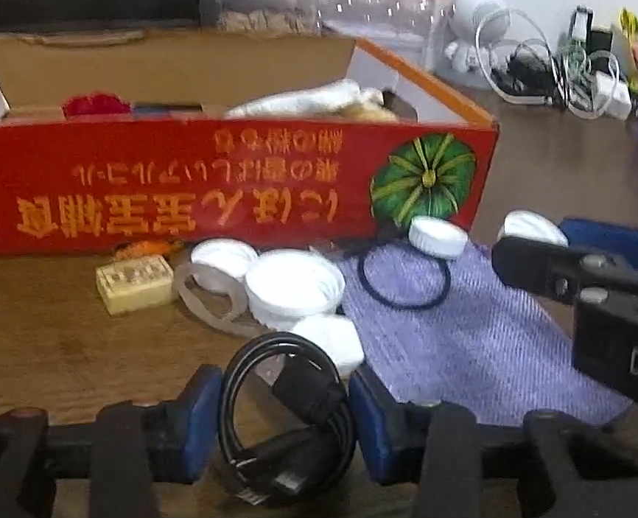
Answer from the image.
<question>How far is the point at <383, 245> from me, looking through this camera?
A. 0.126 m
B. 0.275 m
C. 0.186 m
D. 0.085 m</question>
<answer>B. 0.275 m</answer>
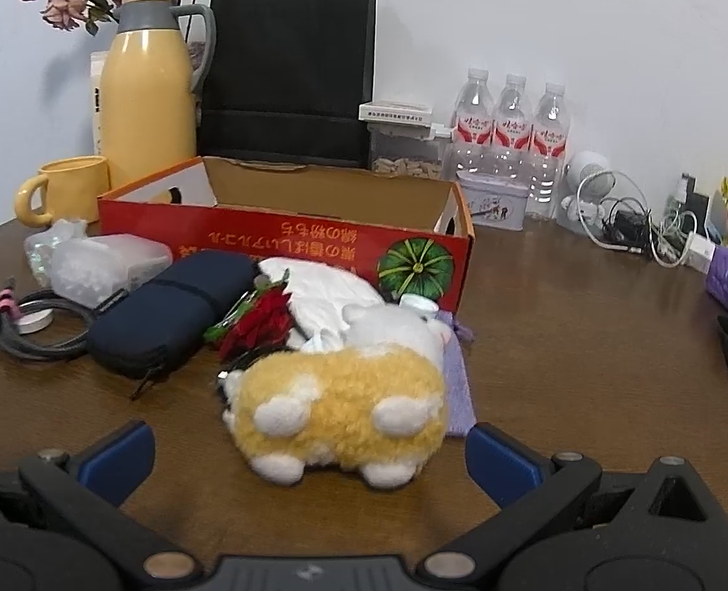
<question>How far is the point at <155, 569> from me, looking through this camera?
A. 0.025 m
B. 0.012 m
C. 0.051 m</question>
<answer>C. 0.051 m</answer>
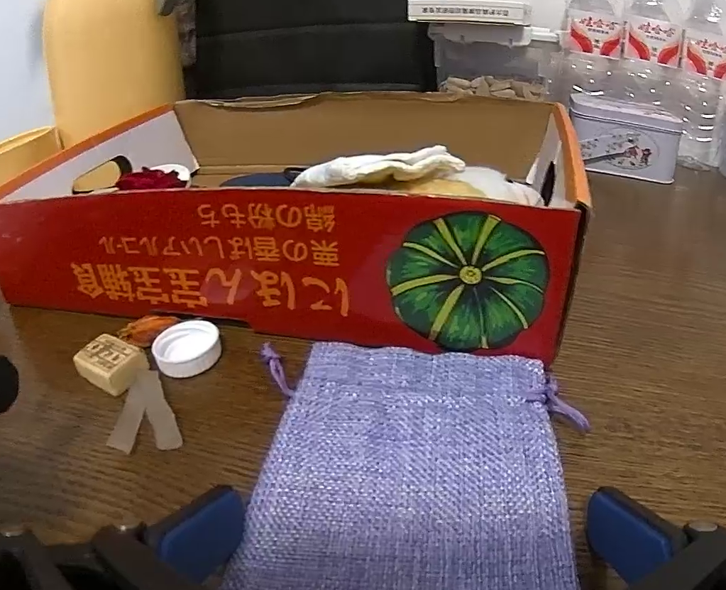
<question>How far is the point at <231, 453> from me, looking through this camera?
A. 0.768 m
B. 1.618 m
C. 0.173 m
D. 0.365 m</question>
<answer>C. 0.173 m</answer>
